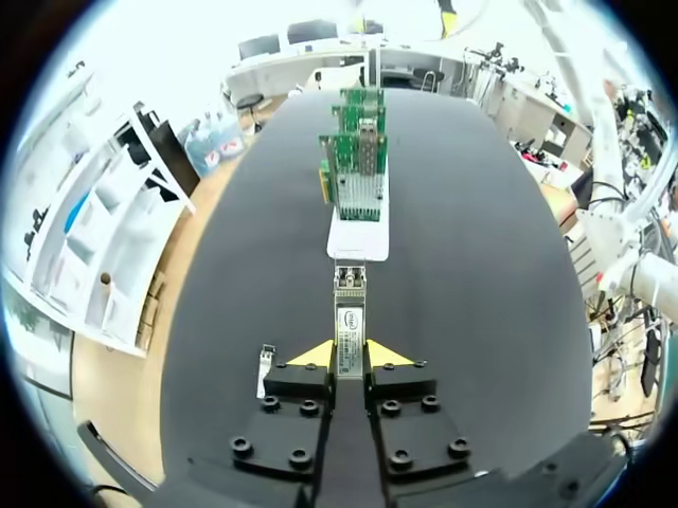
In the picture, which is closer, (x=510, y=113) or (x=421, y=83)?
(x=510, y=113)

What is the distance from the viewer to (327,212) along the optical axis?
1.077 feet

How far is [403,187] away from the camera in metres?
0.347

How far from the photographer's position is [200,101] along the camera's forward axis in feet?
5.125

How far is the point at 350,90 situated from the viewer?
0.252 meters

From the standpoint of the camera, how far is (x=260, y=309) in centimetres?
25.8

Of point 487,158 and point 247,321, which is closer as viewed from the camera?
point 247,321

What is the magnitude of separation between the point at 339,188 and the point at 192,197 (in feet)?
6.205

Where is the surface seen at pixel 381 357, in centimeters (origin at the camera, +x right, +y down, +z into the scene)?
(1.6, 4.8, 9.9)

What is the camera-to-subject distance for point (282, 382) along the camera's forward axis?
7.7 centimetres

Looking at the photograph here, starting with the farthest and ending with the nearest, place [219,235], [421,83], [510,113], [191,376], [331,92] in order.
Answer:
1. [421,83]
2. [510,113]
3. [331,92]
4. [219,235]
5. [191,376]

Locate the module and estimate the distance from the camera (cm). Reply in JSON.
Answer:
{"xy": [349, 319], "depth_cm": 11.9}

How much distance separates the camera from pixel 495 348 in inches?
8.39

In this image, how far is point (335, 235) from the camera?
302 millimetres

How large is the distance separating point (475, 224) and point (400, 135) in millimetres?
267

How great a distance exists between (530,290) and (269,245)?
38.8 centimetres

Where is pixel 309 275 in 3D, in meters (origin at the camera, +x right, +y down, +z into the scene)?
(-0.050, 0.022, 0.278)

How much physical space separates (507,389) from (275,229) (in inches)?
15.31
